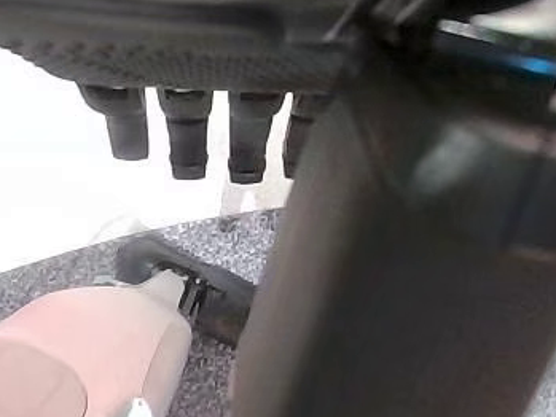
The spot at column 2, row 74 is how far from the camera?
Approx. 48.5 centimetres.
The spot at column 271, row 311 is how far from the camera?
Approx. 7.0 centimetres.
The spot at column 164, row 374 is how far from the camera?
Approx. 26.1 centimetres.
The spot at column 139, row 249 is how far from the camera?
Approx. 50.1 centimetres.
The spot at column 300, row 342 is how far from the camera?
Approx. 6.5 centimetres.
